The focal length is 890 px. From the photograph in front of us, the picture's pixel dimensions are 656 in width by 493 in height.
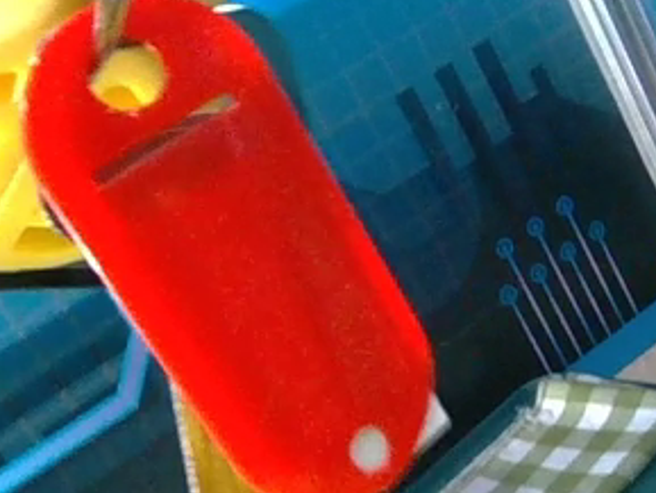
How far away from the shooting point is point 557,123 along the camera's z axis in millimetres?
826

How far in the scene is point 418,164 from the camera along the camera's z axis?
784 millimetres

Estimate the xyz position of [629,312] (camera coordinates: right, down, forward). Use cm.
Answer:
(29.7, 6.5, 86.5)

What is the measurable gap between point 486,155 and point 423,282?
0.423ft

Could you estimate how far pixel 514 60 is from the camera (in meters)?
0.808

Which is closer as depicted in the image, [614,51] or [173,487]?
[173,487]

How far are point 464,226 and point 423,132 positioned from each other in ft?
0.301

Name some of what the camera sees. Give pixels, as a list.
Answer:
- key (232, 257)

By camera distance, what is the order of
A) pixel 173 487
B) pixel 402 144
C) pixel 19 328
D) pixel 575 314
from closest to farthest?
1. pixel 19 328
2. pixel 173 487
3. pixel 402 144
4. pixel 575 314

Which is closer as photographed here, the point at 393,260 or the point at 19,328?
the point at 19,328

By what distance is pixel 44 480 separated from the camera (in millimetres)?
699

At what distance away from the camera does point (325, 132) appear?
0.756m

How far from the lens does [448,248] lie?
0.798m

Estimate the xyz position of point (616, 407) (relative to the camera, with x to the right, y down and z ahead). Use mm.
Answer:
(229, 128, 697)

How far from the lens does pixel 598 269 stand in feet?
2.787

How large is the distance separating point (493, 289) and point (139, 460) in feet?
1.139

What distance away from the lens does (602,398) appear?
713mm

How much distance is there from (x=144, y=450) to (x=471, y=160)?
14.89 inches
